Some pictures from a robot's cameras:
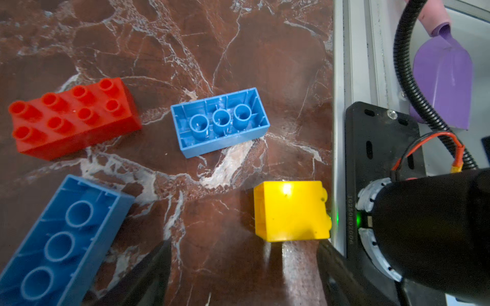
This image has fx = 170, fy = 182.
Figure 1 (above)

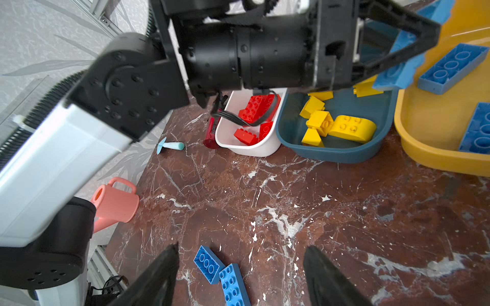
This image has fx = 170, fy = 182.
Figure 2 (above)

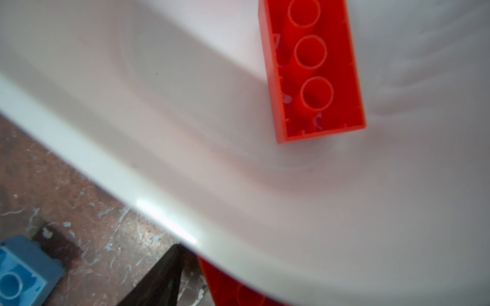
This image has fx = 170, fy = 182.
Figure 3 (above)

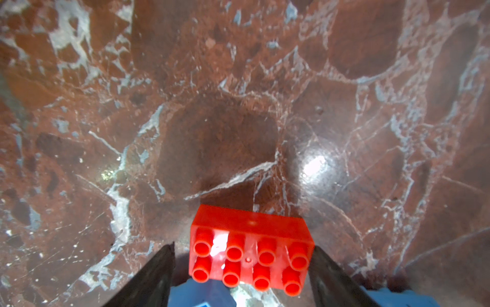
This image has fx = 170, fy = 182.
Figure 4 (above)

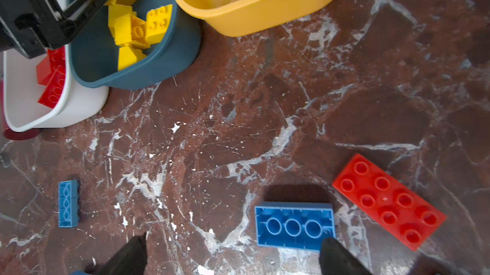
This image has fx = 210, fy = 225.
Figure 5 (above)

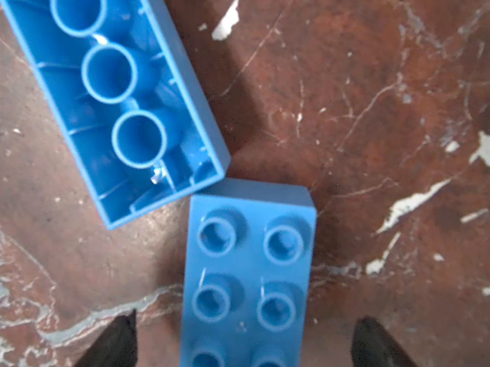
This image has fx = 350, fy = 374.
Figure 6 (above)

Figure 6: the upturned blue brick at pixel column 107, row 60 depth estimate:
84 millimetres.
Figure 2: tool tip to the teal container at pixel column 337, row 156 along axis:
164 millimetres.
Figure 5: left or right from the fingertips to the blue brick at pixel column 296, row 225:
Right.
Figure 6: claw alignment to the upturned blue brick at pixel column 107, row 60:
31 millimetres left / 65 millimetres up.
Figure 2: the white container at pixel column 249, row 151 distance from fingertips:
278 millimetres.
